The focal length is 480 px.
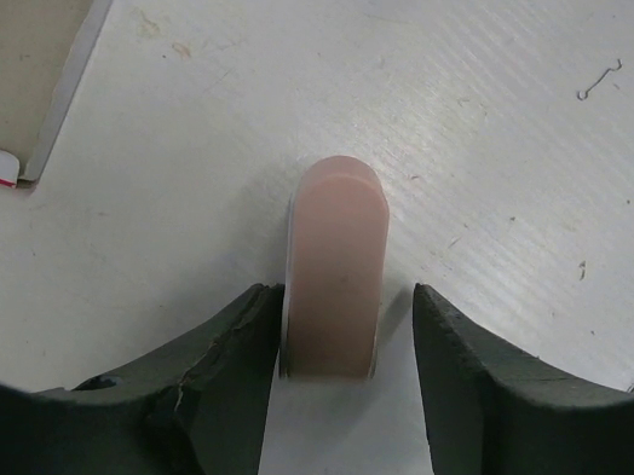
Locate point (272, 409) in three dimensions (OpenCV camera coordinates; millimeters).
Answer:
(-14, 55, 153)

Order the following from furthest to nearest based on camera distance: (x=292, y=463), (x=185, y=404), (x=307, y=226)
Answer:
(x=292, y=463) > (x=307, y=226) > (x=185, y=404)

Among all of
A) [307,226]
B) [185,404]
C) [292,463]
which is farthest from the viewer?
[292,463]

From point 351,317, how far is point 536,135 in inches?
3.66

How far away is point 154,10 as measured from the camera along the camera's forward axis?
0.157 meters

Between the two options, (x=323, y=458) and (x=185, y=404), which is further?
(x=323, y=458)

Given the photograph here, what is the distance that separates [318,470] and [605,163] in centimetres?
14.2

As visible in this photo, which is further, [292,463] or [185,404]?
[292,463]

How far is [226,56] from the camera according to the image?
15.7 centimetres

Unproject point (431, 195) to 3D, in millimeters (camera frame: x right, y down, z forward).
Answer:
(38, -14, 156)

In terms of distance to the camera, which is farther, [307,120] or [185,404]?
[307,120]

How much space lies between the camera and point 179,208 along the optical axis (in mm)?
155

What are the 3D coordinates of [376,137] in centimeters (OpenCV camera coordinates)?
(2.0, -3.3, 15.7)

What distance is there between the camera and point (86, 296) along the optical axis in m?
0.153

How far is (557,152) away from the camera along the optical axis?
0.158 metres

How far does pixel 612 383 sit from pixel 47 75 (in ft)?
0.699

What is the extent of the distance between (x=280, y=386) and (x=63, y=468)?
10.9 centimetres

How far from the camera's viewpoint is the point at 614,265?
15.7 cm

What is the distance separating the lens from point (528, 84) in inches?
6.22

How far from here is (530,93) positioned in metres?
0.158

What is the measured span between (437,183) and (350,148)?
0.031m

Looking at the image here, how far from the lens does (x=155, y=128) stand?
155mm

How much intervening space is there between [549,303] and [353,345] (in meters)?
0.076
